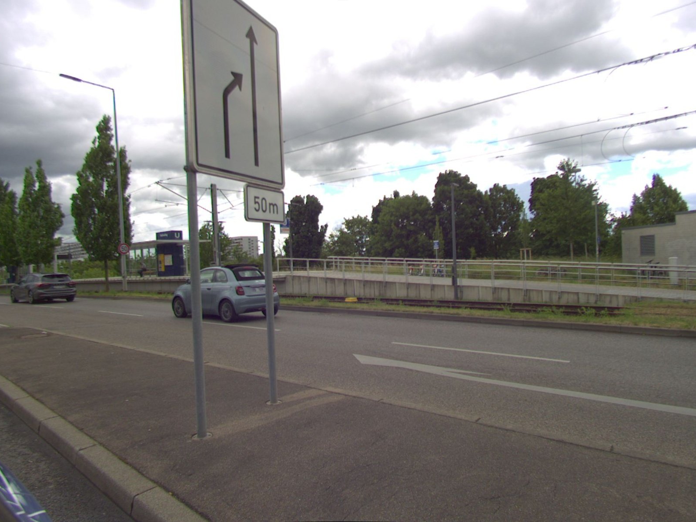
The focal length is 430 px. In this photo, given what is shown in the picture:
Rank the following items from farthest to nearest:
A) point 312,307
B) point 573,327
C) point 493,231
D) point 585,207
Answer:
1. point 493,231
2. point 585,207
3. point 312,307
4. point 573,327

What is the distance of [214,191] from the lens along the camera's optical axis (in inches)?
1223

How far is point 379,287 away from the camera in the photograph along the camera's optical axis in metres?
20.4

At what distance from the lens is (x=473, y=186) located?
149 feet

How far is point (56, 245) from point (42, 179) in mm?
5181

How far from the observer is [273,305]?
1112cm

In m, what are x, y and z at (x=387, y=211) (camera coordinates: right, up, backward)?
(4.13, 5.08, -45.69)

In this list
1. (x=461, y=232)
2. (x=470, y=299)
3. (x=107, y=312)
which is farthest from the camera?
(x=461, y=232)

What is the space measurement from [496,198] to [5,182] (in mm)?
47364

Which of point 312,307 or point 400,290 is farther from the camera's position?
point 400,290

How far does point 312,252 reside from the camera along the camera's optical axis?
56780 mm

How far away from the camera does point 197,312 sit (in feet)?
40.5

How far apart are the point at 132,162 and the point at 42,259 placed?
519 inches

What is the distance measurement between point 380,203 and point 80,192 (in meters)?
32.4

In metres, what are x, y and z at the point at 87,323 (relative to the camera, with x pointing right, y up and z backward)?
(-7.42, -1.74, -12.31)

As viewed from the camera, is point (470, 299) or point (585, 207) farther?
point (585, 207)

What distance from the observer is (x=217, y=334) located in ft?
32.2

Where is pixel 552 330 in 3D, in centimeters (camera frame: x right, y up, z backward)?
(436, -145, -927)

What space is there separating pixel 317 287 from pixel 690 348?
56.4ft

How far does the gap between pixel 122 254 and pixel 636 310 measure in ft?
77.6

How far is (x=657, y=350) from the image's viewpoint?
273 inches

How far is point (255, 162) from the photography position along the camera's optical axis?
4.00m

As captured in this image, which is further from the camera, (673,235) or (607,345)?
(673,235)
